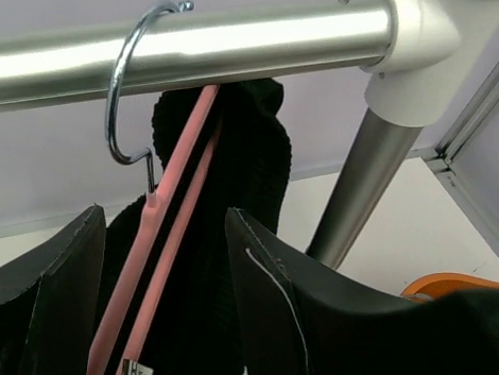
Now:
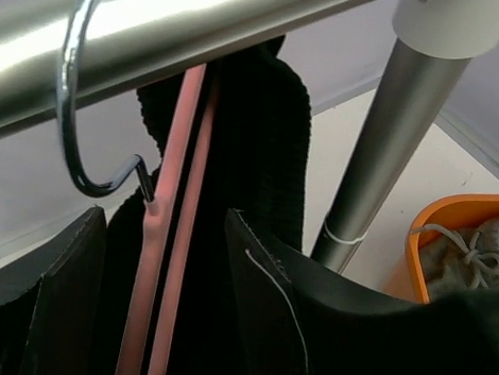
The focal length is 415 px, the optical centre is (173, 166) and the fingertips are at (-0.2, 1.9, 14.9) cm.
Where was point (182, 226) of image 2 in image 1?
[176, 227]
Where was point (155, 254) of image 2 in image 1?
[147, 240]
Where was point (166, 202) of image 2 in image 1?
[162, 200]
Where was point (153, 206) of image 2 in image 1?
[152, 199]
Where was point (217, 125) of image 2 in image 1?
[216, 154]
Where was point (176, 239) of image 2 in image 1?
[169, 237]
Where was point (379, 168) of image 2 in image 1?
[350, 210]
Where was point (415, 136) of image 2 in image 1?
[377, 187]
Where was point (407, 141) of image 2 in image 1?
[371, 190]
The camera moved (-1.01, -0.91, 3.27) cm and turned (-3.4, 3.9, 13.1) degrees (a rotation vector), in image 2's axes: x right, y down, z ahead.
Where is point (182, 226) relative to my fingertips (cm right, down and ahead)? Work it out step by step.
In image 1: (176, 227)
Lens distortion: small
Corrected for the turn = (176, 227) rotated by (3.4, -3.9, -13.1) degrees = (159, 203)
Shift in x = 159 - 182 = -23 px
Pixels from centre = 159 - 173 = -14 px
Depth = (focal length * move right - pixels from centre * move ahead) / shift = (415 * (-1.01) - (-14) * 3.27) / (-23) = (-419.15 - (-45.78)) / (-23) = -373.37 / (-23) = 16.2 cm
Right of the camera = (x - centre x) * depth / focal length = (182 - 173) * 16.2 / 415 = 0.4 cm
Down from the camera = (y - centre y) * depth / focal length = (226 - 166) * 16.2 / 415 = 2.3 cm
Offset = (right, down, depth) - fingertips = (0.4, 2.3, 16.2) - (-0.2, 1.9, 14.9) = (0.6, 0.4, 1.3) cm
Between the fingers? maybe
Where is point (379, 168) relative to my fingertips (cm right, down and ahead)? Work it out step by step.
In image 1: (350, 210)
Lens distortion: small
Corrected for the turn = (350, 210) rotated by (3.4, -3.9, -13.1) degrees = (320, 148)
Shift in x = 320 - 379 = -59 px
Pixels from centre = 320 - 173 = 147 px
Depth = (focal length * move right - pixels from centre * move ahead) / shift = (415 * (-1.01) - 147 * 3.27) / (-59) = (-419.15 - 480.69) / (-59) = -899.84 / (-59) = 15.3 cm
Right of the camera = (x - centre x) * depth / focal length = (379 - 173) * 15.3 / 415 = 7.6 cm
Down from the camera = (y - centre y) * depth / focal length = (168 - 166) * 15.3 / 415 = 0.1 cm
Offset = (right, down, depth) - fingertips = (7.6, 0.1, 15.3) - (-0.2, 1.9, 14.9) = (7.8, -1.8, 0.4) cm
Between the fingers? no
